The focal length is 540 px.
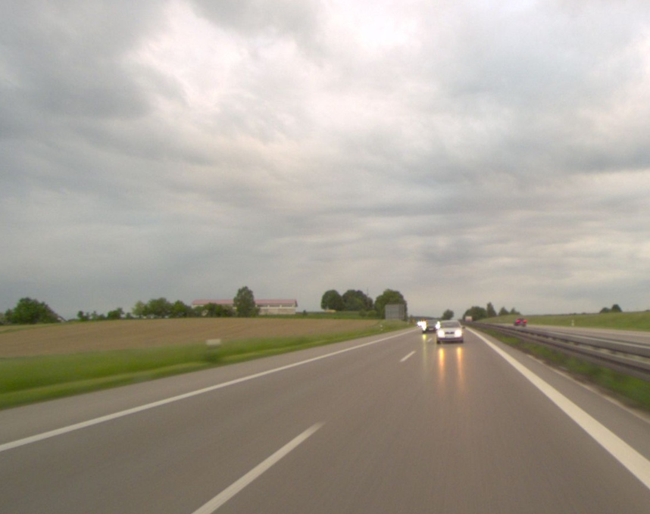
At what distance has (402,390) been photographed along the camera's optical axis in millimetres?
12070

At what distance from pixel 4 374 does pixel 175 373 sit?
14.0 feet

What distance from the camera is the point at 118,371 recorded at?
63.7 ft

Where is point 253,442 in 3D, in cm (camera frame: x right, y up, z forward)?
(-91, -260, 781)

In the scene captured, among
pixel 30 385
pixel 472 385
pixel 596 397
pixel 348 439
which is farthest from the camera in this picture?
pixel 30 385

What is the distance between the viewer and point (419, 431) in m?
7.61

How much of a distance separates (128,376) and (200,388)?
5393 mm

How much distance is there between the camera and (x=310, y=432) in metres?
8.28

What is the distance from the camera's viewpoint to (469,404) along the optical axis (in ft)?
31.7

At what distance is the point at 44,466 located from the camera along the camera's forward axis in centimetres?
749

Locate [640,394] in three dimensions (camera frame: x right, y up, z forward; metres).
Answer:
(5.93, -2.53, 8.92)

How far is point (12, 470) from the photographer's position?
7.44m

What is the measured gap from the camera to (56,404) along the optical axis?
1365cm

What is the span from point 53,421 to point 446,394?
287 inches

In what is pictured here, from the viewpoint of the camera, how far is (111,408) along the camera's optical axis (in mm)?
12373

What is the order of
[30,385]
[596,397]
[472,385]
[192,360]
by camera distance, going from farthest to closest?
[192,360] > [30,385] > [472,385] > [596,397]

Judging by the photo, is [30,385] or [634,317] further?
[634,317]

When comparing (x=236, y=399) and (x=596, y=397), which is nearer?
(x=596, y=397)

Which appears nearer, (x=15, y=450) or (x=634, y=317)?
(x=15, y=450)

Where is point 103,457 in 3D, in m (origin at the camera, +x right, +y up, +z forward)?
(-2.71, -2.61, 7.67)

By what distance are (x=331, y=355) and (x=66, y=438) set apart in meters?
17.0

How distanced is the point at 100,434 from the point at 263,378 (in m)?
7.69

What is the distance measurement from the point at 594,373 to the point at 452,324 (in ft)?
67.0
